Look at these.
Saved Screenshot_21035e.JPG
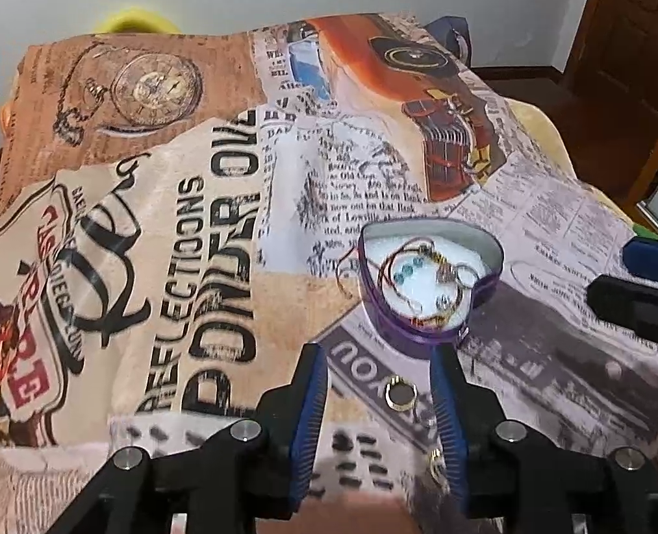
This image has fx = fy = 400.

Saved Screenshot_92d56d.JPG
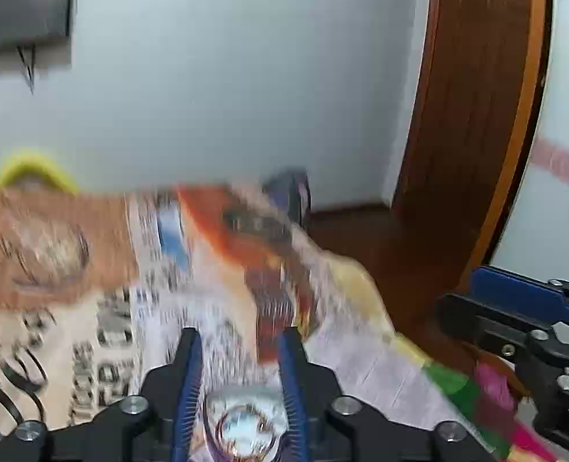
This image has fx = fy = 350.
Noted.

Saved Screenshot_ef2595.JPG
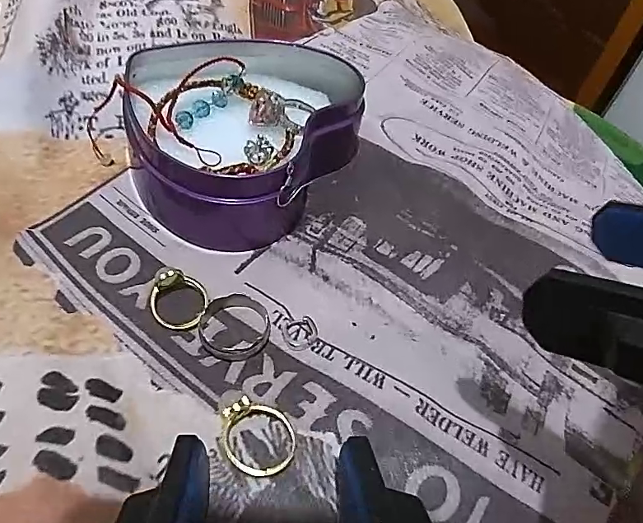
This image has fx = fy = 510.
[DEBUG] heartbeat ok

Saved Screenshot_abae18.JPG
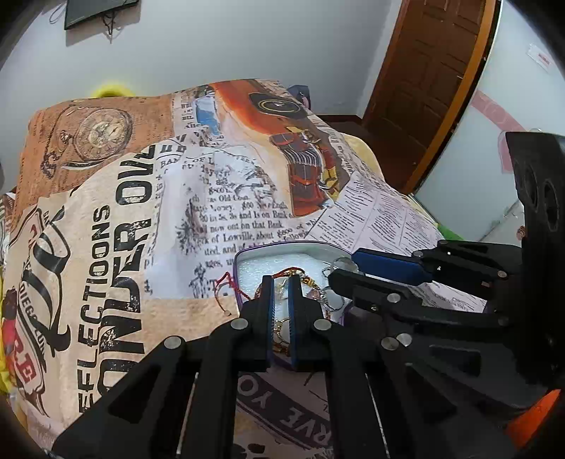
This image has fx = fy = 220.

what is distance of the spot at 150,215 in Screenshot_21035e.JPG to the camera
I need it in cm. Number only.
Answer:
30.2
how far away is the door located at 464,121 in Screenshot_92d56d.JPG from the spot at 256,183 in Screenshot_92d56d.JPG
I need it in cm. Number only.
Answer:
121.7
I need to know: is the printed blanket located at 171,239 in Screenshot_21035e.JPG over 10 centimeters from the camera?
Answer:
Yes
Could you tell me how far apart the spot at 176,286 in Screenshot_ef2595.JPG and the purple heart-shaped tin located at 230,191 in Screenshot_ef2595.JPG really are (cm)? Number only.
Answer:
3.6
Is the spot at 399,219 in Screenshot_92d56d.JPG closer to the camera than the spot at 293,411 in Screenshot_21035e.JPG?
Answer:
No
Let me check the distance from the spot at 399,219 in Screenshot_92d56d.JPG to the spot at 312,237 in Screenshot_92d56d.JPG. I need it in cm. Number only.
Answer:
68.7
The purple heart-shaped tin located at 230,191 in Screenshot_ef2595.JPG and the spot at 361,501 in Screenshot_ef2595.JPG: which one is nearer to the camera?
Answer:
spot at 361,501 in Screenshot_ef2595.JPG
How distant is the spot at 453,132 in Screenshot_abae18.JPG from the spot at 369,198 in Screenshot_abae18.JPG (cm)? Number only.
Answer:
100.7
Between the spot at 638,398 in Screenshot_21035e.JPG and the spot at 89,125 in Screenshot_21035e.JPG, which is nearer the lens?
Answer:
spot at 638,398 in Screenshot_21035e.JPG
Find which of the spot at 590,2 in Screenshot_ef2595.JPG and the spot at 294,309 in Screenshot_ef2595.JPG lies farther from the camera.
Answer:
spot at 590,2 in Screenshot_ef2595.JPG
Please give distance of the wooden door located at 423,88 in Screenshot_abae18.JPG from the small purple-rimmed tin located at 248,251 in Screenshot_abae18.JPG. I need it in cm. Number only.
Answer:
189.0
